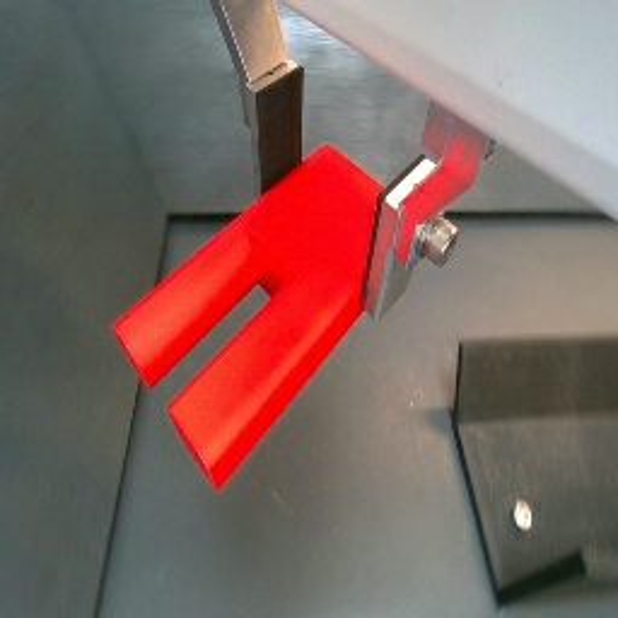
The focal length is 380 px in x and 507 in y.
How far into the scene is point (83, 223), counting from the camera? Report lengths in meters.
Along the camera's viewing axis, point (83, 223) is 0.243 m out.
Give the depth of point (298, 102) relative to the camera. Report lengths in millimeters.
Relative to the camera, point (298, 102) sits at a depth of 150 mm.
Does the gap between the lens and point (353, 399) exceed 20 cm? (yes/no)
Yes.
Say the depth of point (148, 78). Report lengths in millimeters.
From the lens, point (148, 78) is about 300 mm away.
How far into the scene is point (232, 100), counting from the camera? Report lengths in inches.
The distance between the lens and point (232, 100) is 12.0 in.
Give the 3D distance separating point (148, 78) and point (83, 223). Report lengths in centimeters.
Measured point to point, point (148, 78) and point (83, 223) are 11.4 cm apart.
